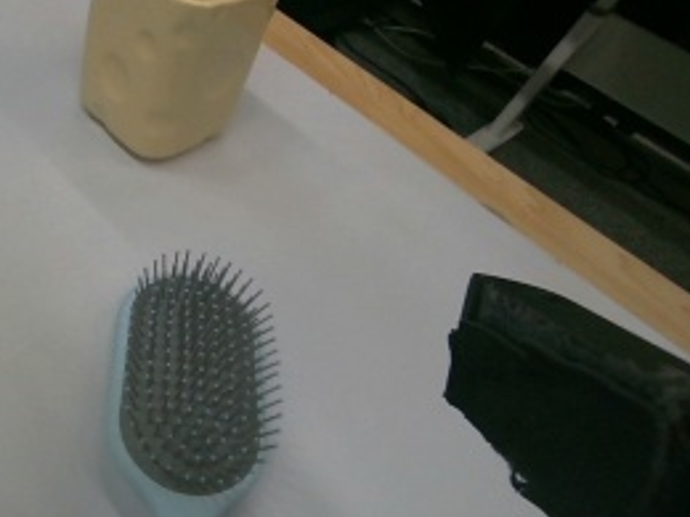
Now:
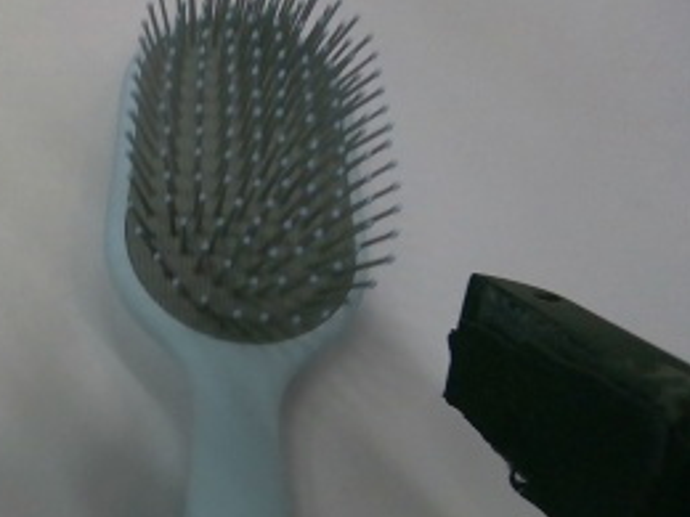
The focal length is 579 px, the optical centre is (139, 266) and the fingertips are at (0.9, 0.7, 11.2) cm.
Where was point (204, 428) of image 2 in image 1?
out of view
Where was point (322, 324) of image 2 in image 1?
[237, 484]
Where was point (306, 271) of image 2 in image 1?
[227, 451]
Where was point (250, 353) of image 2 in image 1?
[195, 501]
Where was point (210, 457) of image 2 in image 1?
out of view
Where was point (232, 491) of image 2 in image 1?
out of view
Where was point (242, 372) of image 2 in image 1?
[189, 514]
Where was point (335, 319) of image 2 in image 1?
[245, 481]
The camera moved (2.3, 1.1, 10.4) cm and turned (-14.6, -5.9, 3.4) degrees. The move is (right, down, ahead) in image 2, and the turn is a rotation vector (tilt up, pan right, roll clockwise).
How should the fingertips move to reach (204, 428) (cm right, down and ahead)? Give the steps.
Same point in image 1: out of view, so can't triangulate
Depth ~ 13.5 cm
Right of the camera = (x - centre x) * depth / focal length = (204 - 139) * 13.5 / 579 = 1.5 cm
Down from the camera = (y - centre y) * depth / focal length = (428 - 266) * 13.5 / 579 = 3.8 cm
From the fingertips = (right, down, depth) - fingertips = (1.5, 3.8, 13.5) - (0.9, 0.7, 11.2) = (0.6, 3.1, 2.3) cm
Between the fingers? no
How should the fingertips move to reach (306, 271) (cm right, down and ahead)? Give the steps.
Same point in image 1: (227, 451)
Lens distortion: small, but the point shifts too little to triangulate reliably
Depth ~ 14.3 cm
Right of the camera = (x - centre x) * depth / focal length = (306 - 139) * 14.3 / 579 = 4.1 cm
Down from the camera = (y - centre y) * depth / focal length = (271 - 266) * 14.3 / 579 = 0.1 cm
From the fingertips = (right, down, depth) - fingertips = (4.1, 0.1, 14.3) - (0.9, 0.7, 11.2) = (3.2, -0.6, 3.1) cm
Between the fingers? no
